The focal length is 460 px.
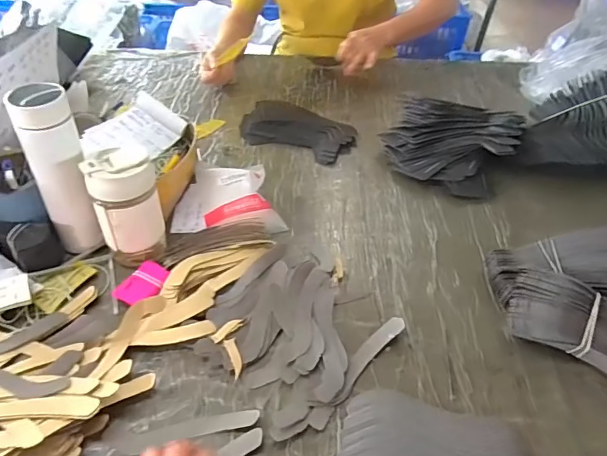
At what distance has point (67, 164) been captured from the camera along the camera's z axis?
55.9 cm

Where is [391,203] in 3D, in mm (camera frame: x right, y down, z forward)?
(142, -40, 761)

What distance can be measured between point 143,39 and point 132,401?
1.540 meters

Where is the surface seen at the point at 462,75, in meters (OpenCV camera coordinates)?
(0.382, -0.368, 1.140)

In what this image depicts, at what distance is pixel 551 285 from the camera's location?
0.547 metres

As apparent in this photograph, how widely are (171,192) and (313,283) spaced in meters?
0.275

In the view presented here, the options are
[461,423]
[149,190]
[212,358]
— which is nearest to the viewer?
[461,423]

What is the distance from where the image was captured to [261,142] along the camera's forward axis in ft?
2.898

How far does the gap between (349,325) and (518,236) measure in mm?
323

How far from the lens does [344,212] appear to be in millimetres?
739

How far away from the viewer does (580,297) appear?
54.7 centimetres

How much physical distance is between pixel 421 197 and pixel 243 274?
0.338 metres

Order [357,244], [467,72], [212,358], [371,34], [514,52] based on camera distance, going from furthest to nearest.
[514,52] → [467,72] → [371,34] → [357,244] → [212,358]

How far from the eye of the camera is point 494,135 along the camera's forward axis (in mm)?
818

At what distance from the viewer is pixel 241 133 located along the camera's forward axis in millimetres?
892

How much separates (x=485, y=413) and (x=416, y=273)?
20.1 centimetres

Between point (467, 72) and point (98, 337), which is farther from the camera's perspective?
point (467, 72)

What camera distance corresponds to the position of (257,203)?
2.302 feet

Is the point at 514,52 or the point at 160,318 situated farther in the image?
the point at 514,52

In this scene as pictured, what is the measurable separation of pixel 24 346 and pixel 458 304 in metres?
0.523

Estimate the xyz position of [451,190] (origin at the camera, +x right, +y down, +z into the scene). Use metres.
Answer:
(0.241, -0.061, 0.772)

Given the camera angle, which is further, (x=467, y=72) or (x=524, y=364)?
(x=467, y=72)

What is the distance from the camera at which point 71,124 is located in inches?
21.60
